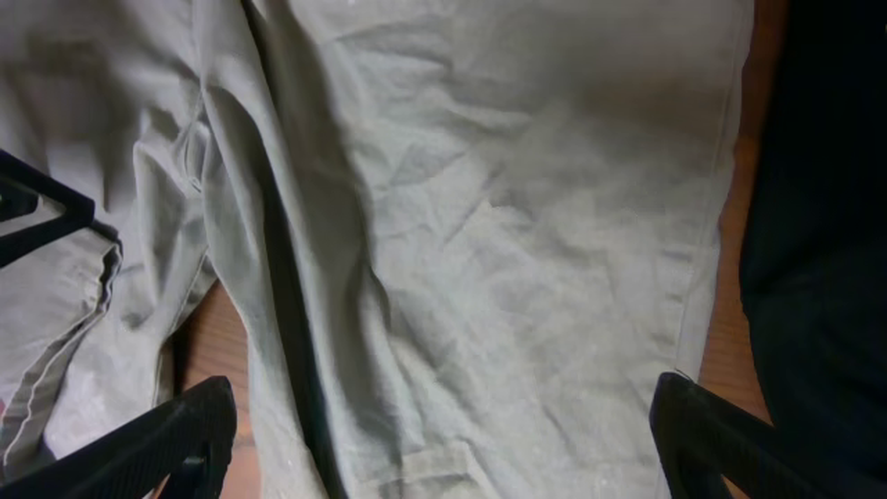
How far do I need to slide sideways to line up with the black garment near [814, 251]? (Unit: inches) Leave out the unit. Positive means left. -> -6.4
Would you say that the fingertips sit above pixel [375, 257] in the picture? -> no
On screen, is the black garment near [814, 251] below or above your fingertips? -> above
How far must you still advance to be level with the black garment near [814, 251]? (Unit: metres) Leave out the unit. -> 0.105
